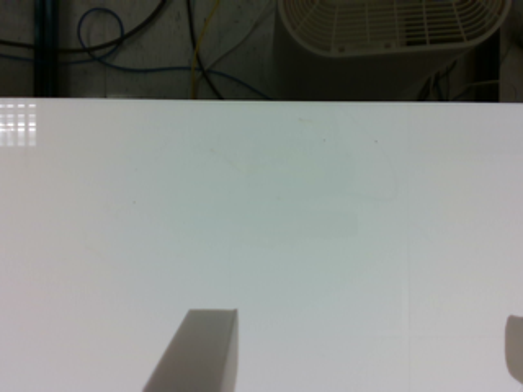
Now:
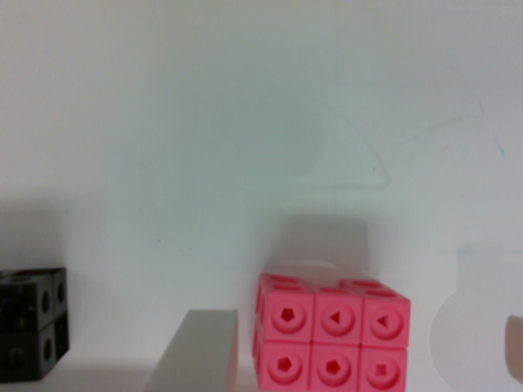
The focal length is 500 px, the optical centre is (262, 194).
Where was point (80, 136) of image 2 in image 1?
out of view
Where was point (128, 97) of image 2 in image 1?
out of view
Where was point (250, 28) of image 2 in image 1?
[463, 360]
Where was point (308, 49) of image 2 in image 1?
[500, 373]
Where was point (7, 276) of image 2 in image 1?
out of view
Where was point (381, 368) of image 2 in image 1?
out of view
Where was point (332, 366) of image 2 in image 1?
out of view
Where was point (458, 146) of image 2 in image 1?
out of view
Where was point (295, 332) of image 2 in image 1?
out of view
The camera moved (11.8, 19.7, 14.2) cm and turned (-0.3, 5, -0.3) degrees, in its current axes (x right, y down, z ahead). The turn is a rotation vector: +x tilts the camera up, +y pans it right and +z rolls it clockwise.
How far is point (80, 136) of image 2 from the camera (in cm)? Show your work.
In image 1: out of view, so can't triangulate
Depth by eye ≈ 22.9 cm
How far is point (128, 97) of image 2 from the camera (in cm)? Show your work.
In image 1: out of view, so can't triangulate
Depth by eye ≈ 23.1 cm
